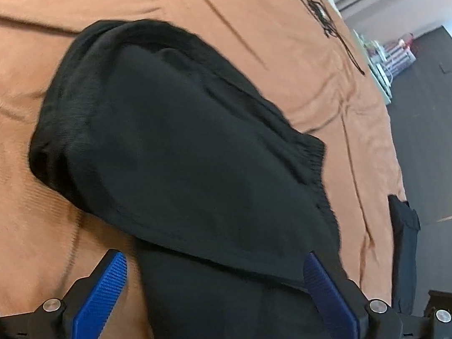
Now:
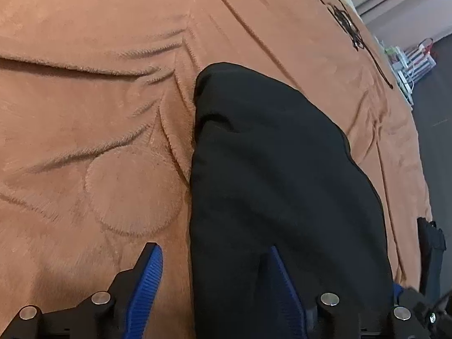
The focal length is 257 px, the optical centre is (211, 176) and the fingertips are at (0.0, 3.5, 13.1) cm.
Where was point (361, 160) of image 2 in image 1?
[318, 126]
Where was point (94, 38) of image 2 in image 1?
[85, 10]
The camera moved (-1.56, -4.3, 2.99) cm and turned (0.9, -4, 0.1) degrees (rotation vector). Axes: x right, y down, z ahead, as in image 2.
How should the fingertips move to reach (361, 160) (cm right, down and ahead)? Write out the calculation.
In image 1: (318, 126)
Lens distortion: too large to triangulate
Estimated depth ~ 29.7 cm
Right of the camera ~ 19.8 cm
Down from the camera ~ -2.1 cm
Offset = (right, down, depth) - fingertips = (19.8, -2.1, 29.7) - (0.0, 3.5, 13.1) = (19.8, -5.6, 16.6) cm
Between the fingers? no
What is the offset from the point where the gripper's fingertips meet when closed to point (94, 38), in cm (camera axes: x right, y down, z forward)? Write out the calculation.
In image 1: (85, 10)
Lens distortion: too large to triangulate
Estimated depth ~ 13.6 cm
Right of the camera ~ -7.6 cm
Down from the camera ~ -9.0 cm
Offset = (right, down, depth) - fingertips = (-7.6, -9.0, 13.6) - (0.0, 3.5, 13.1) = (-7.6, -12.5, 0.5) cm
Between the fingers? no
